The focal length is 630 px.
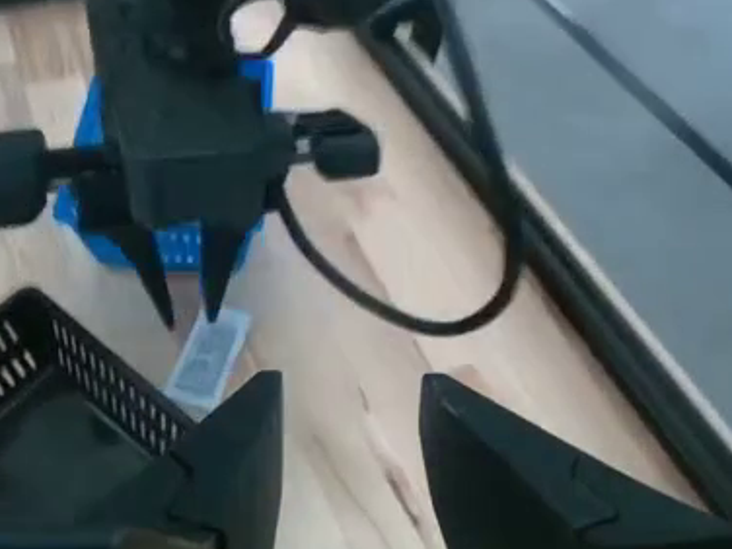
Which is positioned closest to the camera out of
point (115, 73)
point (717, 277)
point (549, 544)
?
point (549, 544)

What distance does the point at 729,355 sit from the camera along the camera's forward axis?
1.484 meters

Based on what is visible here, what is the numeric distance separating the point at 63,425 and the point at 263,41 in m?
0.353

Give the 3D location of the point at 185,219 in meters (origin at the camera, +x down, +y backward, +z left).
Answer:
(-0.019, -0.210, 0.062)

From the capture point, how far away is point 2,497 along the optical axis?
285 mm

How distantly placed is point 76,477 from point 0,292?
0.126 meters

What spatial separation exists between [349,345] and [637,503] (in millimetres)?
305

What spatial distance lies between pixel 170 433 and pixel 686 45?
2353mm

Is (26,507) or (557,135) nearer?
(26,507)

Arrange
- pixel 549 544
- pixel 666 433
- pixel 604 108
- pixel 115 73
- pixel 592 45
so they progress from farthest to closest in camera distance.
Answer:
pixel 592 45, pixel 604 108, pixel 666 433, pixel 115 73, pixel 549 544

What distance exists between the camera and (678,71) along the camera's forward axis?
2.098 metres

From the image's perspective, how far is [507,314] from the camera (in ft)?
1.309

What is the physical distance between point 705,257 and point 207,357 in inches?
62.68

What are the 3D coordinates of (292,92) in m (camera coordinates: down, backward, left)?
(-0.141, -0.489, 0.058)

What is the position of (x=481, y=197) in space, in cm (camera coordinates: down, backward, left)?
(-5.3, -45.1, -7.8)

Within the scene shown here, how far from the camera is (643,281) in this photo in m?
1.569

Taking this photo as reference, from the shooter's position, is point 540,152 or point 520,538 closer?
point 520,538

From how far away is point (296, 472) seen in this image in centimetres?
32.0

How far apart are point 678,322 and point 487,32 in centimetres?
109.6

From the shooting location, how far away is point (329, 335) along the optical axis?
0.369 m

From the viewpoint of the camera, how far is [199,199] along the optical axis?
208 millimetres

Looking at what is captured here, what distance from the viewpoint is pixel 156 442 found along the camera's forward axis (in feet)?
0.980

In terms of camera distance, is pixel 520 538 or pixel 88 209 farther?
pixel 88 209
